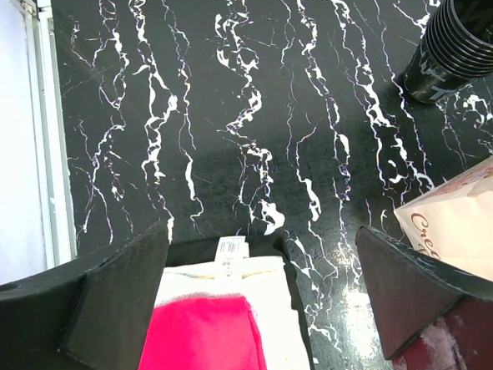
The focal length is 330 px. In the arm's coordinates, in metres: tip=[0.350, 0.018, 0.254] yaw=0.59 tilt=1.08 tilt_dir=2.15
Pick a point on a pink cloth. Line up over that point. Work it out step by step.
Pink cloth: pixel (203, 345)
Where the gripper would land: (264, 250)
Offset right in the picture: about -0.058 m
Offset up in the picture: about -0.091 m
Picture right, in the arm's axes = (cos(yaw), sin(yaw)) = (cos(0.59), sin(0.59)) = (0.831, 0.556)
Picture up, in the arm's axes = (-sin(yaw), cos(yaw)) = (-0.556, 0.831)
Move = offset right * picture right + offset up * picture up = -0.058 * (0.831, 0.556) + (-0.091) * (-0.556, 0.831) = (0.002, -0.108) m
Target = tip + move = (0.350, 0.018) + (0.002, -0.108) = (0.352, -0.090) m
Length of the move = sqrt(0.002^2 + (-0.108)^2) = 0.108 m
Lined up before moving (within 0.02 m)? 0.108 >= 0.02, so no
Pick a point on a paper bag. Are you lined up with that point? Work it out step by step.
Paper bag: pixel (473, 224)
Where the gripper would land: (264, 250)
Offset right in the picture: about 0.170 m
Offset up in the picture: about 0.019 m
Picture right, in the arm's axes = (cos(yaw), sin(yaw)) = (cos(0.59), sin(0.59)) = (0.831, 0.556)
Picture up, in the arm's axes = (-sin(yaw), cos(yaw)) = (-0.556, 0.831)
Move = offset right * picture right + offset up * picture up = 0.170 * (0.831, 0.556) + 0.019 * (-0.556, 0.831) = (0.131, 0.110) m
Target = tip + move = (0.350, 0.018) + (0.131, 0.110) = (0.481, 0.128) m
Length of the move = sqrt(0.131^2 + 0.110^2) = 0.171 m
Lined up (within 0.02 m)? 0.171 >= 0.02, so no
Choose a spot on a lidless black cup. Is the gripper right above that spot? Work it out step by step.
Lidless black cup: pixel (480, 27)
Where the gripper would land: (264, 250)
Offset right in the picture: about 0.233 m
Offset up in the picture: about 0.237 m
Picture right, in the arm's axes = (cos(yaw), sin(yaw)) = (cos(0.59), sin(0.59)) = (0.831, 0.556)
Picture up, in the arm's axes = (-sin(yaw), cos(yaw)) = (-0.556, 0.831)
Move = offset right * picture right + offset up * picture up = 0.233 * (0.831, 0.556) + 0.237 * (-0.556, 0.831) = (0.062, 0.326) m
Target = tip + move = (0.350, 0.018) + (0.062, 0.326) = (0.412, 0.344) m
Length of the move = sqrt(0.062^2 + 0.326^2) = 0.332 m
Lined up (within 0.02 m)? 0.332 >= 0.02, so no
